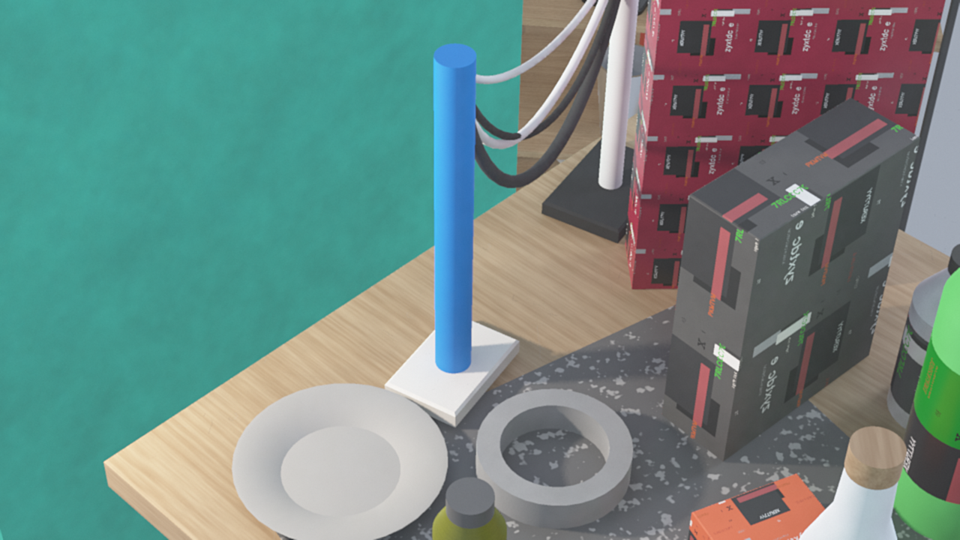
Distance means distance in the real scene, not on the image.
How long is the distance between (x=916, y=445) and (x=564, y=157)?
1.05 m

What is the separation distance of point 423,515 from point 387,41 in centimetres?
49.5

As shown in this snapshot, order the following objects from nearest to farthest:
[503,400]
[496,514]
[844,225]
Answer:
1. [496,514]
2. [844,225]
3. [503,400]

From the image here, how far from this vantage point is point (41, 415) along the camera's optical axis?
1.39 m

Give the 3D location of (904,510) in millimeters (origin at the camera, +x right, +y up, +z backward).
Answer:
(288, -163, -1154)

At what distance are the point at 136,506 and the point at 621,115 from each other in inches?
18.99

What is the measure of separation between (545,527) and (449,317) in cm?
16.3

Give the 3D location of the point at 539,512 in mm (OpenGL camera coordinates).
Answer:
(40, -163, -1140)

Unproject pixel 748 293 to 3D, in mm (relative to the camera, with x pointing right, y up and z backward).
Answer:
(172, -15, -1090)

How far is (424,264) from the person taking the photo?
1.35 meters

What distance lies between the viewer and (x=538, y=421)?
1212 millimetres

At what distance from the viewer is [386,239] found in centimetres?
163.1

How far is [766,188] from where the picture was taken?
1.10 meters

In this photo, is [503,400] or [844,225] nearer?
[844,225]

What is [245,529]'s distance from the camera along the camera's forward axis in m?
1.15

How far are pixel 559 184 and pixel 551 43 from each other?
22.9 centimetres

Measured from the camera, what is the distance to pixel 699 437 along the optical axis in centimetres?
120.5

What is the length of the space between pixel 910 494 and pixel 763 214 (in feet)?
0.74

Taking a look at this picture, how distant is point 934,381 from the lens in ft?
3.53

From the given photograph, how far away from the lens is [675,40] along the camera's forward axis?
1.17 m

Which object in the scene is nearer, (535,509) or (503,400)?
(535,509)

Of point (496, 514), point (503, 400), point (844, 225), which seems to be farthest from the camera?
point (503, 400)
